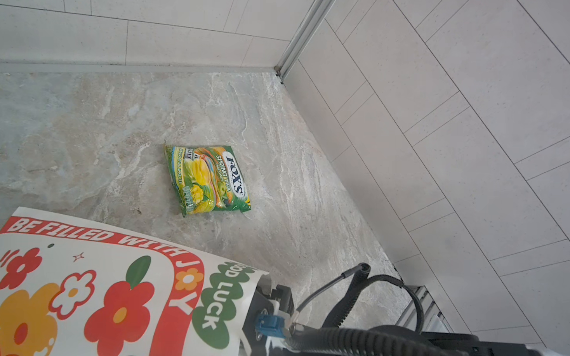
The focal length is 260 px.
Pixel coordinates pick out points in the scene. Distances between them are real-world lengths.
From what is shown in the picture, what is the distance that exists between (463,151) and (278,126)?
427 mm

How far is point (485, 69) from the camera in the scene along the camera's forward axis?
0.574 meters

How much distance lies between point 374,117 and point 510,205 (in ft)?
1.135

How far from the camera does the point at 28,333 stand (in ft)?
0.457

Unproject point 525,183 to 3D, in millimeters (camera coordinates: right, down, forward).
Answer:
(480, 15, 564)

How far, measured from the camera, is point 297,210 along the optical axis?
593 millimetres

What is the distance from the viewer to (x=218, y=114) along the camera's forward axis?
0.601 metres

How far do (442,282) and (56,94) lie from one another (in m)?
0.925

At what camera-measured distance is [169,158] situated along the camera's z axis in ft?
1.466

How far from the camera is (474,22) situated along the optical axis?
1.883 ft

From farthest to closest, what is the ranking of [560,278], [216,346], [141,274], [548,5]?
1. [560,278]
2. [548,5]
3. [141,274]
4. [216,346]

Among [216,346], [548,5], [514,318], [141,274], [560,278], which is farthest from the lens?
[514,318]

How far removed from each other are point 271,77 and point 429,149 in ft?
1.517

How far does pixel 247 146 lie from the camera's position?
0.604m

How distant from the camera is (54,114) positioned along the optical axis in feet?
1.311

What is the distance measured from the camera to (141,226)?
0.388 meters

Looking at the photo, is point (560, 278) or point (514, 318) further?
point (514, 318)

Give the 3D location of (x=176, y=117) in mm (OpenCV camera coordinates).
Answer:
(-224, -112, 531)

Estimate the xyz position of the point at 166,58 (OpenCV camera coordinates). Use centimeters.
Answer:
(-27.0, -24.9, 60.0)

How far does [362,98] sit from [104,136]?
0.610 meters

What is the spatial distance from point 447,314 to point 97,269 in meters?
0.832

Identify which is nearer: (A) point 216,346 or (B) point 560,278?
(A) point 216,346
